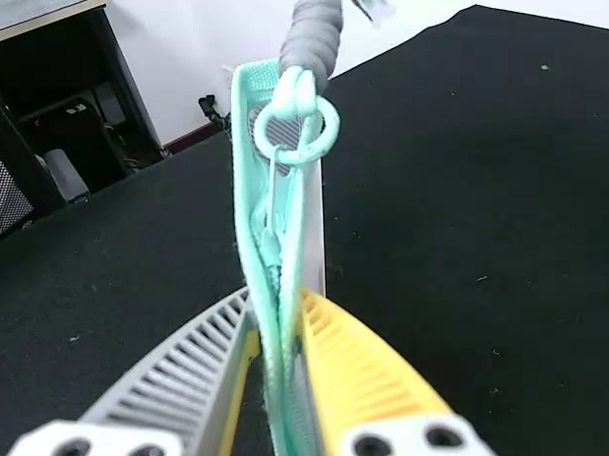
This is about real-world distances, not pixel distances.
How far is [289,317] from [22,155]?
611mm

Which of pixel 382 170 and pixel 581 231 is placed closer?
pixel 581 231

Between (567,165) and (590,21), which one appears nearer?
(567,165)

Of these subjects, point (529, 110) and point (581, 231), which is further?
point (529, 110)

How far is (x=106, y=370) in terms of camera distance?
371 mm

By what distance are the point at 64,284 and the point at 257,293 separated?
0.435 metres

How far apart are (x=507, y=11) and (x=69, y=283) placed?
74.7 centimetres

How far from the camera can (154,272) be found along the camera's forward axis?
44.9 centimetres

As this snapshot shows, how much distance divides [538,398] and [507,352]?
35 millimetres

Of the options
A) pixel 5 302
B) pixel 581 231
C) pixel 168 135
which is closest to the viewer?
pixel 581 231

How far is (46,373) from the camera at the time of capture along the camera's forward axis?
1.281 feet

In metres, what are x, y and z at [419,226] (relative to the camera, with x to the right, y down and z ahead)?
(0.106, -0.001, 0.411)

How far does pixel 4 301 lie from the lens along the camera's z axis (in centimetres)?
49.3

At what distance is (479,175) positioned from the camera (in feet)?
1.440

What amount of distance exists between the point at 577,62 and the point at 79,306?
0.631 metres

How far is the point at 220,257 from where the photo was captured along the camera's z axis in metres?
0.438

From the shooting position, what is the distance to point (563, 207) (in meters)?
0.378

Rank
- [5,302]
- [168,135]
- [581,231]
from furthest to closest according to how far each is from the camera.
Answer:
[168,135]
[5,302]
[581,231]

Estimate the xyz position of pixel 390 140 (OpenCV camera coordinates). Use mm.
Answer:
(103, -106, 535)

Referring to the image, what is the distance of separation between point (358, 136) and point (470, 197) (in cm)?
18.9

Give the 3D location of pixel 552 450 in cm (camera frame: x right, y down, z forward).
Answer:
(13.8, 12.4, 25.0)

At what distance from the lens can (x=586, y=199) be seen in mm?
376

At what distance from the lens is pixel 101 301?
441 millimetres
